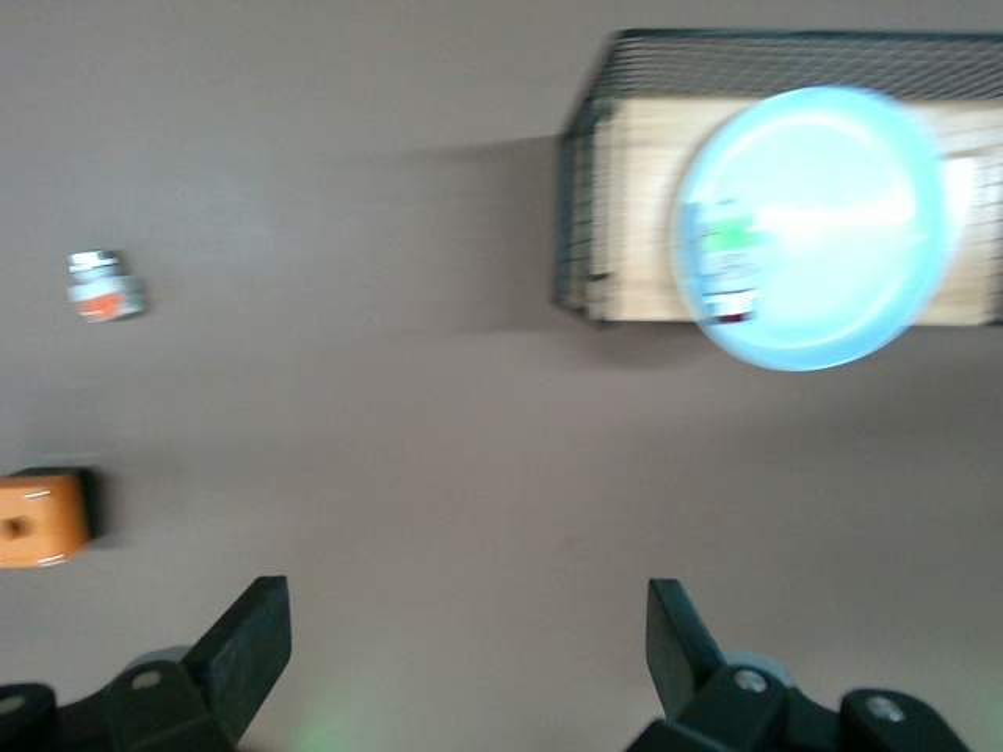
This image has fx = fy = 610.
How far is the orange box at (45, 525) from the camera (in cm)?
56.5
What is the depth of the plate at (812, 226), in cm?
40.7
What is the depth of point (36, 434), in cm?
60.2
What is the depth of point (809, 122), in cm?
40.4
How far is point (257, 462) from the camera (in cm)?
61.0
